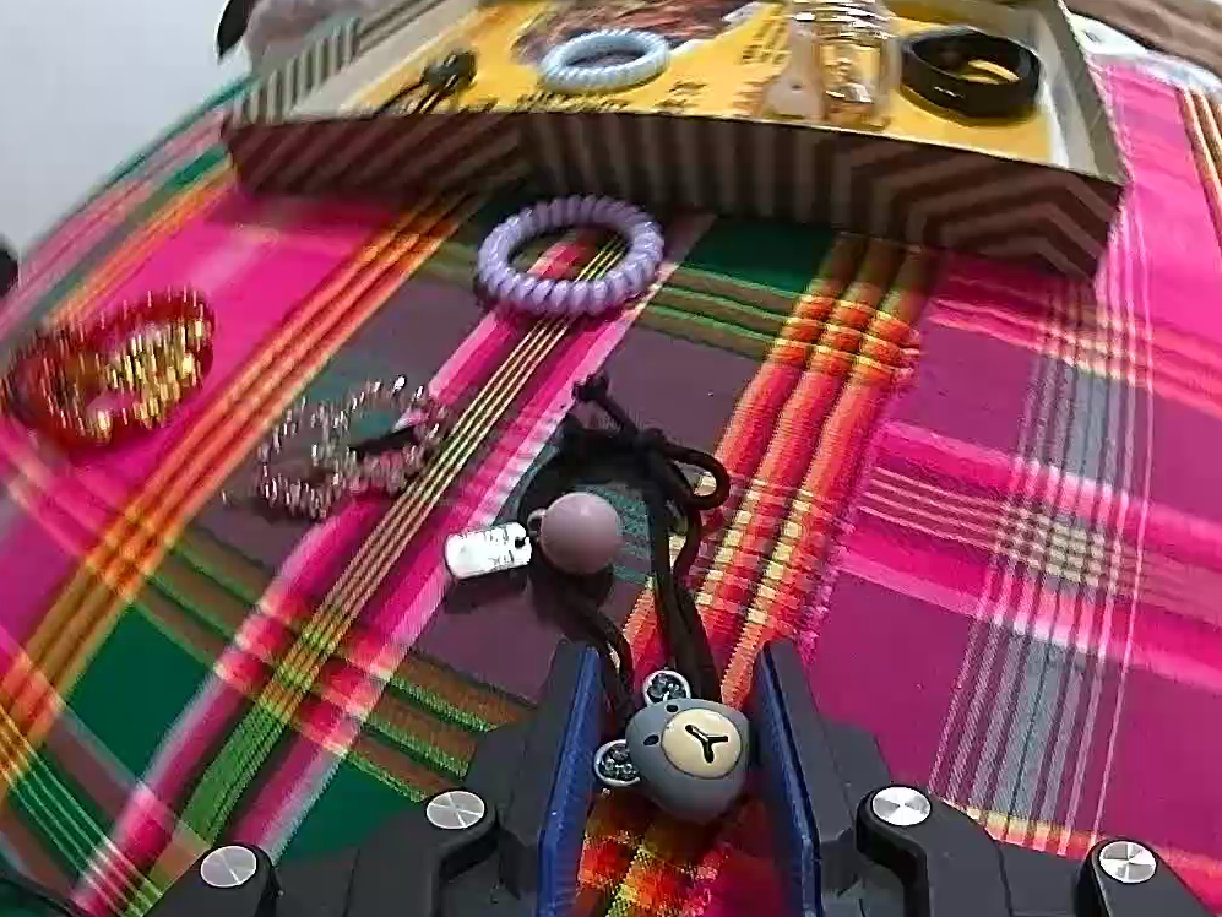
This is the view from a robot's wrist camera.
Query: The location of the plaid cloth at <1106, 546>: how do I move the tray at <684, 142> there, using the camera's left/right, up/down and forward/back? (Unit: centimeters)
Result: 8.7 cm to the right / 10.8 cm down / 5.8 cm back
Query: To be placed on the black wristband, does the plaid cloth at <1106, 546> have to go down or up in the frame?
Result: up
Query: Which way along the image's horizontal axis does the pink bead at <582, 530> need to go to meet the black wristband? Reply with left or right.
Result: right
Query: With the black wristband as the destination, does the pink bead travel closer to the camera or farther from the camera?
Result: farther
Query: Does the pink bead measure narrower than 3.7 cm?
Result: yes
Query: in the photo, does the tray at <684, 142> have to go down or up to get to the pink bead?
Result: down
